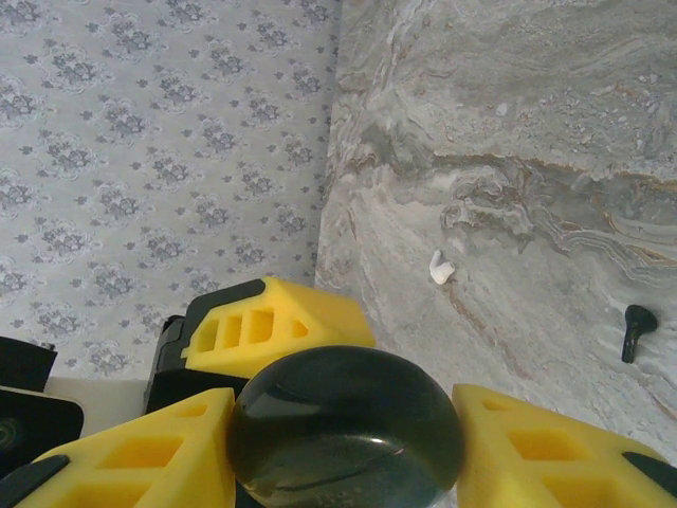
[INFO] closer to viewer the surface at column 160, row 76 vs the surface at column 425, row 155: The surface at column 425, row 155
[INFO] estimated depth of the surface at column 581, row 128: 0.264 meters
[INFO] camera range to the surface at column 243, row 18: 0.618 meters
[INFO] the surface at column 518, row 325 z-depth: 0.299 meters
[INFO] the surface at column 425, row 155 / the surface at column 160, row 76 distance: 0.409 meters
[INFO] the surface at column 178, row 199 distance to camera: 0.612 meters
[INFO] distance camera to the surface at column 37, row 207: 0.542 meters
